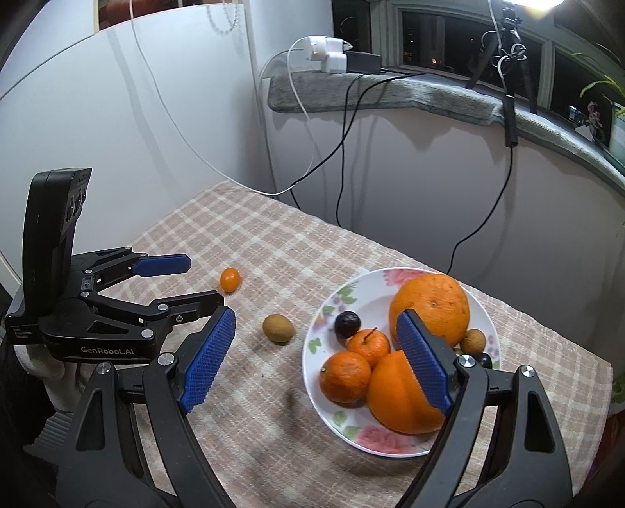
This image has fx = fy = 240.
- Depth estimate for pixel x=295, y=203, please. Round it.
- Estimated at 0.60 m.
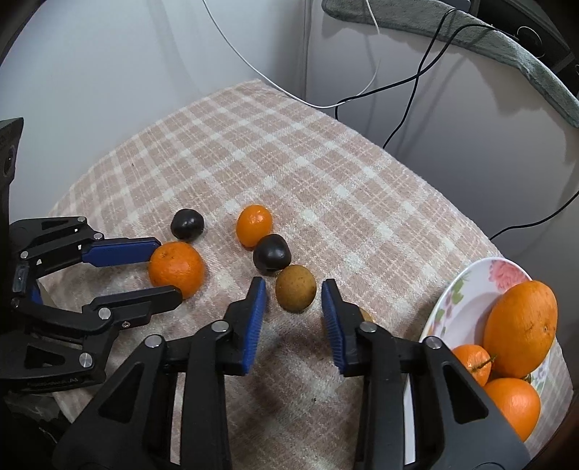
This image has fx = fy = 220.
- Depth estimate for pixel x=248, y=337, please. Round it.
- Estimated at 0.07 m.
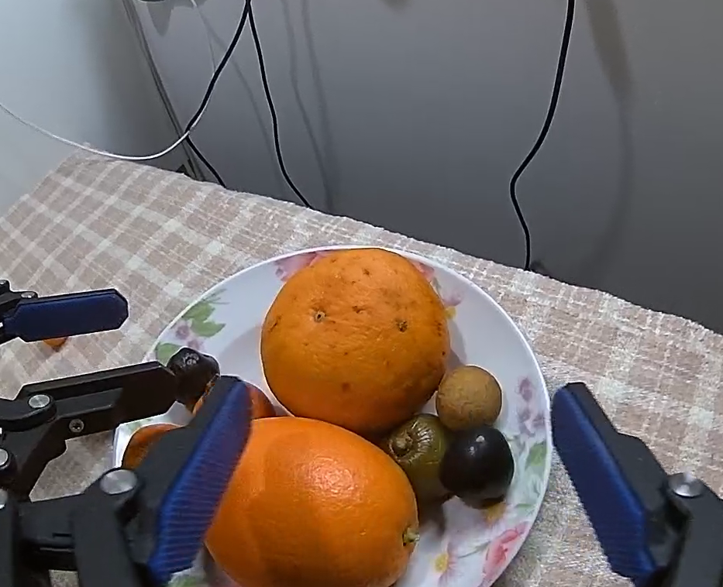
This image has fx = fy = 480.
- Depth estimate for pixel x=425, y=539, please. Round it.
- Estimated at 0.15 m.
